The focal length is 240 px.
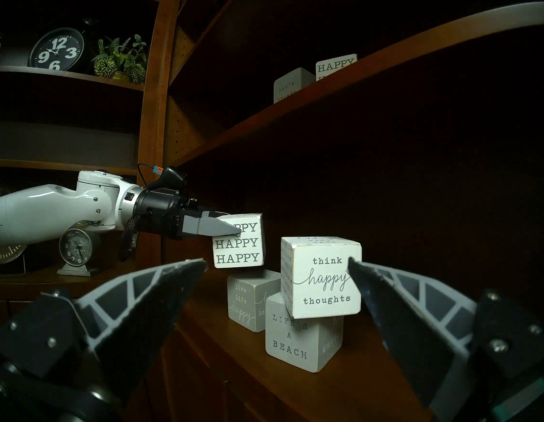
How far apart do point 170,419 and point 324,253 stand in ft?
2.520

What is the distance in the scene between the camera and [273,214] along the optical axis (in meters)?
0.691

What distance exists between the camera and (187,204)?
0.395 metres

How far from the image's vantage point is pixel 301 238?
0.298 metres

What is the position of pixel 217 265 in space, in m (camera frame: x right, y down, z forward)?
(-0.085, 0.084, 0.364)

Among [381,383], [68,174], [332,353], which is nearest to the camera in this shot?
[381,383]

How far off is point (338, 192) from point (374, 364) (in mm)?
337

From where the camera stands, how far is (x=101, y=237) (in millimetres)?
794

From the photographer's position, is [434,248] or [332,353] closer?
[332,353]

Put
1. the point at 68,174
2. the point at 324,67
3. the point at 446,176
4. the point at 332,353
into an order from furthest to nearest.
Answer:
the point at 68,174, the point at 324,67, the point at 446,176, the point at 332,353

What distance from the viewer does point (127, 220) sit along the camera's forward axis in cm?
36.4

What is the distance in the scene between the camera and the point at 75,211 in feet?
1.097

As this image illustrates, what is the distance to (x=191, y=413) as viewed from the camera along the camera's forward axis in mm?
435

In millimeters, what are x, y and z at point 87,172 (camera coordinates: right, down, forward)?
(-314, -64, 360)

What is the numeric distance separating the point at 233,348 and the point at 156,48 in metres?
0.809

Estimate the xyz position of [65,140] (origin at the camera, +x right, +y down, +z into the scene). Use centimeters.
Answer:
(-76.1, -25.5, 73.7)

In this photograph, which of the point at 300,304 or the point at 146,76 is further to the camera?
the point at 146,76

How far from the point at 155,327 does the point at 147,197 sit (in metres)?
0.328

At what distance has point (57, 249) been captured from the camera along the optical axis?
705 millimetres

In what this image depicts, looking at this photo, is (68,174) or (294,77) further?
(68,174)

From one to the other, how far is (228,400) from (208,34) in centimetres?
62.6

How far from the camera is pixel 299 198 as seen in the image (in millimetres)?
608
